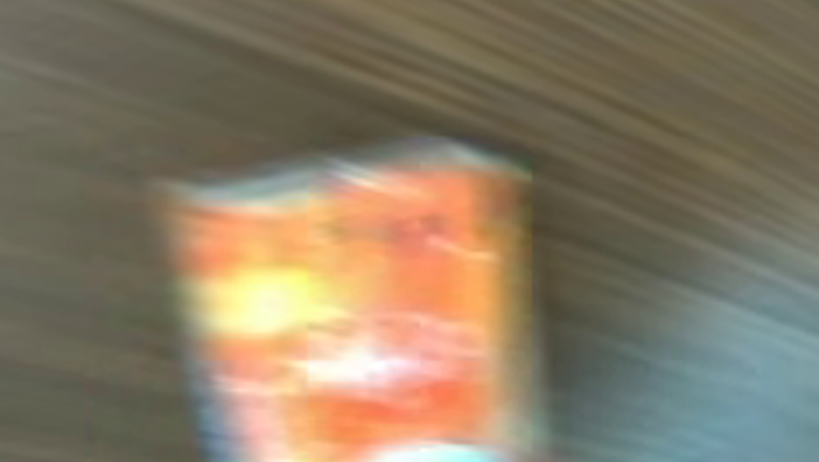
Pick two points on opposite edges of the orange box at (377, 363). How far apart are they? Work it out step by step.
Real size: about 7.0 cm
Opposite edges: (197, 398), (538, 333)
Apparent size = sqrt((538 - 197)^2 + (398 - 333)^2) = 347 px
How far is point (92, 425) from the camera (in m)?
0.20
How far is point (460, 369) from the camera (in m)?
0.20
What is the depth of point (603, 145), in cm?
23.5
